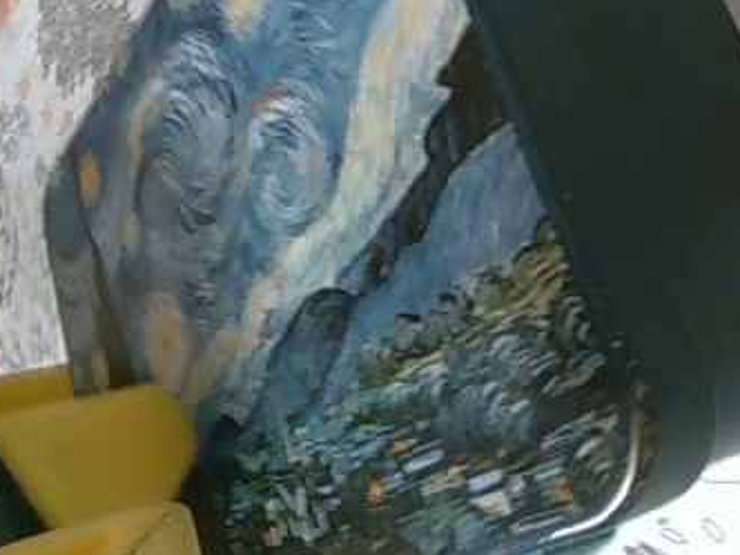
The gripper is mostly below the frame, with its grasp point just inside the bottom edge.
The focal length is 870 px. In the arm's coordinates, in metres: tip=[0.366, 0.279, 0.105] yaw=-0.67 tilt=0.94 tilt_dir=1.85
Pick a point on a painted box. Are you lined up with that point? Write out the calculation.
Painted box: pixel (355, 188)
Going straight down, the gripper lands at: (580, 508)
Gap right in the image ≈ -0.040 m
Gap up in the image ≈ 0.041 m
Image right, in the arm's axes = (cos(yaw), sin(yaw)) = (cos(-0.67), sin(-0.67)) = (0.784, -0.621)
Image up, in the arm's axes = (-sin(yaw), cos(yaw)) = (0.621, 0.784)
Move = gap right · image right + gap up · image up = -0.040 · (0.784, -0.621) + 0.041 · (0.621, 0.784) = (-0.006, 0.057) m
Goal = tip + move = (0.366, 0.279) + (-0.006, 0.057) = (0.360, 0.336) m
Distance to move = √((-0.006)² + 0.057²) = 0.057 m
Lined up (within 0.02 m)? 0.057 ≥ 0.02, so no
